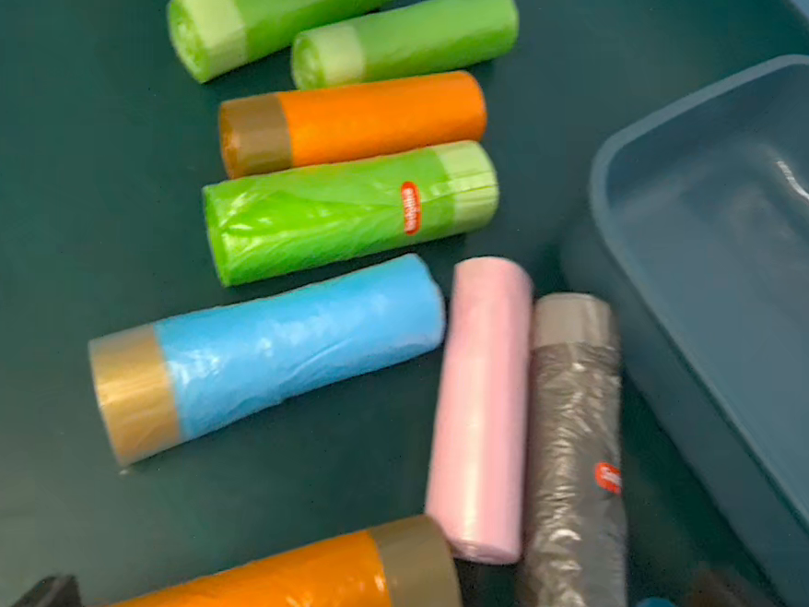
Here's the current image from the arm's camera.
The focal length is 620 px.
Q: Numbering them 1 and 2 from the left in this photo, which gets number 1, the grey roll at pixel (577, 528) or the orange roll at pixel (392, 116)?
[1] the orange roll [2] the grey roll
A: 1
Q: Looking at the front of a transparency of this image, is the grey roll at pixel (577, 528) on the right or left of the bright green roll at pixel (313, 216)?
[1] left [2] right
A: 2
